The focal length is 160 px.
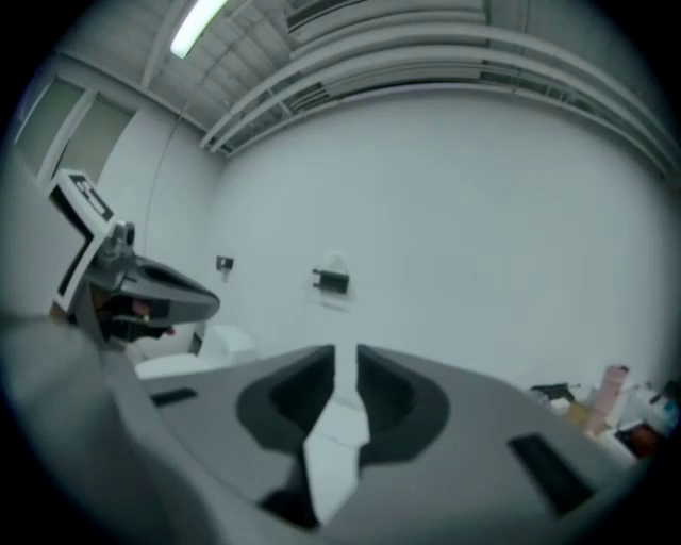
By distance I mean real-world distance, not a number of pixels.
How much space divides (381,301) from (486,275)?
49.5 cm

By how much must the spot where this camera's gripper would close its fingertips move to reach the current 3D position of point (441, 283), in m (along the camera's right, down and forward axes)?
(0.434, 0.017, 0.534)

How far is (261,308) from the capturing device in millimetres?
1062

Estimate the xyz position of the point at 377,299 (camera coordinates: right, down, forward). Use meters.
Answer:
(0.159, 0.152, 0.747)

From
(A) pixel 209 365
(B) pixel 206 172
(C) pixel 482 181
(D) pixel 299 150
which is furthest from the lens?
(B) pixel 206 172

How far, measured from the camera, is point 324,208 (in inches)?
37.80

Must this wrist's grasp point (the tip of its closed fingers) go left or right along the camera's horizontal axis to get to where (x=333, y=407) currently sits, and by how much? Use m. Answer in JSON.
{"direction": "left", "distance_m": 0.041}

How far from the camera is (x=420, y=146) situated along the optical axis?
0.759 metres

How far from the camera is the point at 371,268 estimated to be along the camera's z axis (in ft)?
2.561

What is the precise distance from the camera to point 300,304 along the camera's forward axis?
0.921 m

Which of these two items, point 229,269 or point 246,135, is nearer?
point 229,269

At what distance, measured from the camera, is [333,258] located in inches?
31.20

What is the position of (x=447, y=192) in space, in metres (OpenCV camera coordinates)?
(0.517, -0.379, 0.676)

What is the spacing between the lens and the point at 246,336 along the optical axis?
0.855 m

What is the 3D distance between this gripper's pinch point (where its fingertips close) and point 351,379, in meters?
0.815

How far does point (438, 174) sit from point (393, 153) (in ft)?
1.005

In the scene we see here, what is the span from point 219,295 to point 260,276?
69.4cm

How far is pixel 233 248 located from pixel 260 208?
0.475 m

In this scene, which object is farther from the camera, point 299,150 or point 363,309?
point 299,150

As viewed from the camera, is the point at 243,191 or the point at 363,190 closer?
the point at 363,190

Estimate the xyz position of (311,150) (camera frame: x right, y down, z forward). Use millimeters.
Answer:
(-266, -955, 1119)

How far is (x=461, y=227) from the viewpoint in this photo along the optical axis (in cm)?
63.2

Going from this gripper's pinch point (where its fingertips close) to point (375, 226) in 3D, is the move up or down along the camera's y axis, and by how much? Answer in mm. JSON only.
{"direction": "up", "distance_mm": 270}

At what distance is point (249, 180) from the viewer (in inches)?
57.41

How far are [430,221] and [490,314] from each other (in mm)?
499

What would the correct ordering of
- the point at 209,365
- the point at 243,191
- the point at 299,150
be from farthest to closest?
the point at 243,191 → the point at 299,150 → the point at 209,365

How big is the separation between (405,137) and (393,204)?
0.506m
